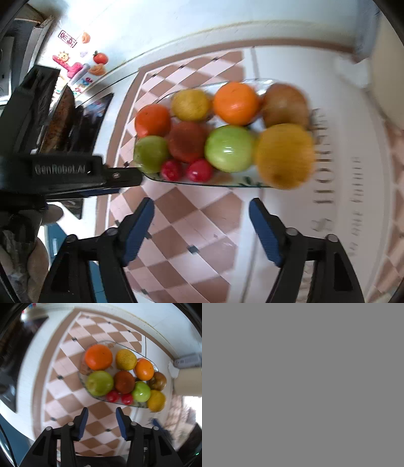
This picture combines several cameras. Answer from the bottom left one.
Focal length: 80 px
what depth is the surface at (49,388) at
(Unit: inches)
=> ~7.0 in
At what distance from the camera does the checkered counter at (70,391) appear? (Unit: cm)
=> ~19.0 cm
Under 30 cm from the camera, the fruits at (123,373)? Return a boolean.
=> True
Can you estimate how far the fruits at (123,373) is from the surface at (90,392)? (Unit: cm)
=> ~8.1 cm
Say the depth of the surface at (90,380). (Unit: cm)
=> ~14.7 cm
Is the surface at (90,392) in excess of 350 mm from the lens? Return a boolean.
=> False
